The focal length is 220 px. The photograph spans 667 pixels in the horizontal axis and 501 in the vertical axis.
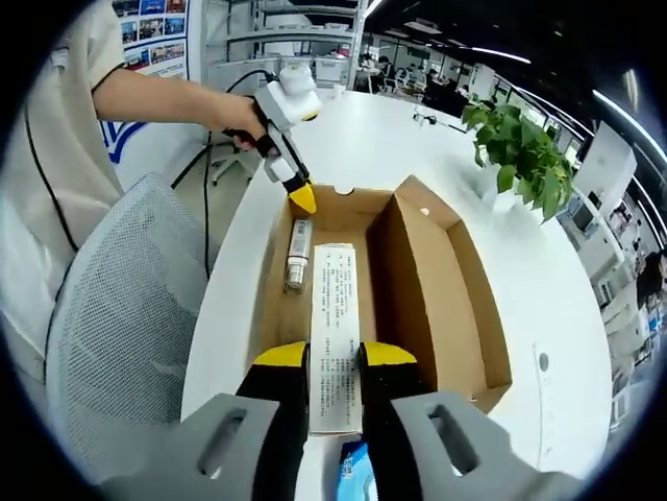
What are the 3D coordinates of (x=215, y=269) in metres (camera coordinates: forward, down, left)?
(0.299, 0.035, 0.182)

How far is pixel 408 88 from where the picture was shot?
13.850 feet

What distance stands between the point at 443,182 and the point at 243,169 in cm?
176.1

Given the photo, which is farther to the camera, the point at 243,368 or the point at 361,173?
the point at 361,173

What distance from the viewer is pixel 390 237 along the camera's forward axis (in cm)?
30.8

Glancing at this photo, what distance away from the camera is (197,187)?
1613 millimetres

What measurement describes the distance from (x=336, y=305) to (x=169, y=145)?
2124 mm

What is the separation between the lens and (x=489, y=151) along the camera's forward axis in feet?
1.38

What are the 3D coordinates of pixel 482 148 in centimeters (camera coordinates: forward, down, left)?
(50.7, -29.7, -44.6)

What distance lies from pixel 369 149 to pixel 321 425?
2.138 feet

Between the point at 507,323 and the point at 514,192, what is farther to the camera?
the point at 514,192

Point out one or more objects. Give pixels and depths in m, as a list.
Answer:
- small tube [298, 254]: 0.297 m
- long white sheet [336, 303]: 0.125 m

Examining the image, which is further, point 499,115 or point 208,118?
point 499,115

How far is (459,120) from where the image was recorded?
4.045ft

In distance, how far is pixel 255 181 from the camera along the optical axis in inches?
17.48

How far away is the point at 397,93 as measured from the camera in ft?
13.68

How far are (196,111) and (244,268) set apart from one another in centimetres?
23.5

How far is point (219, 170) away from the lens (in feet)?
5.30
